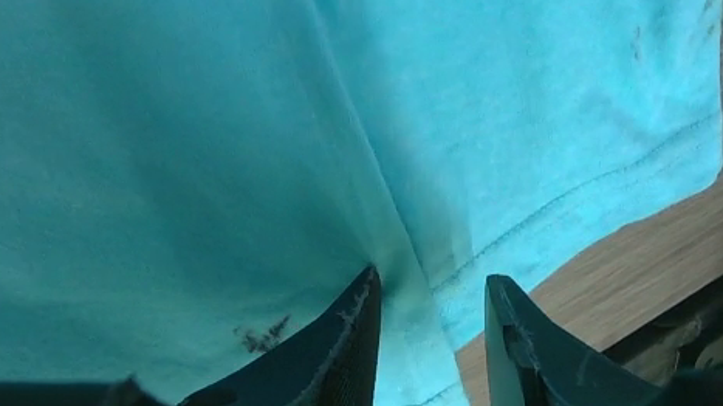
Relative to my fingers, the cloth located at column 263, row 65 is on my left.
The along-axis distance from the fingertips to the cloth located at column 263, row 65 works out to 1.0 centimetres.
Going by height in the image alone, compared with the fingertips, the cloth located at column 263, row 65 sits higher.
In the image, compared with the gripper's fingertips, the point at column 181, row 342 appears lower.
